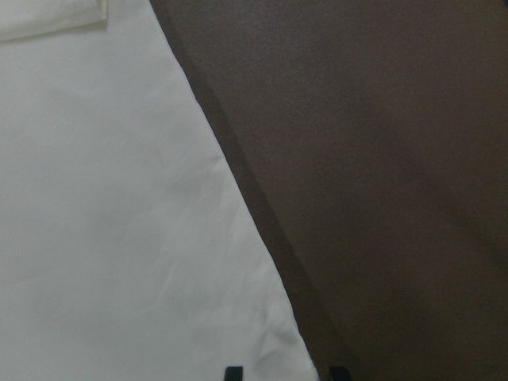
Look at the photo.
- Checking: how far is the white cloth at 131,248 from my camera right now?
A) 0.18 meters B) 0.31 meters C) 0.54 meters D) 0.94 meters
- A
